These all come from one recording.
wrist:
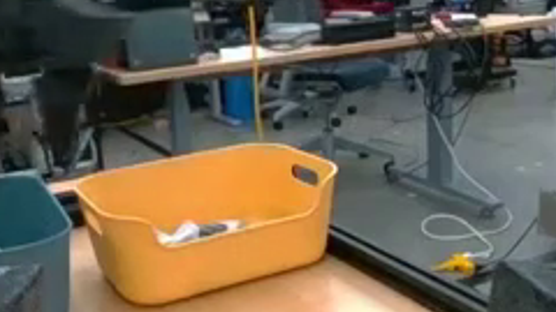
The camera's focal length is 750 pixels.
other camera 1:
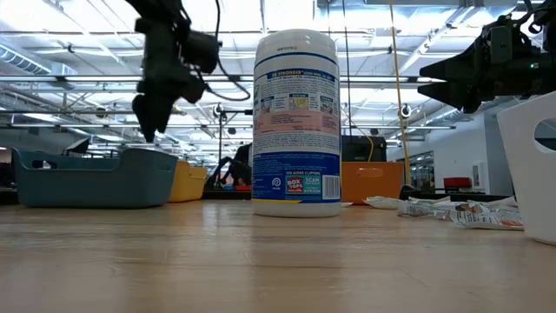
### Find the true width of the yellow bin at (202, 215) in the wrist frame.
7.7 inches

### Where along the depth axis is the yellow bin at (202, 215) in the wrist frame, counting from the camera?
27.8 inches

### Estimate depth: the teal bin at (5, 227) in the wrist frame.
26.8 inches

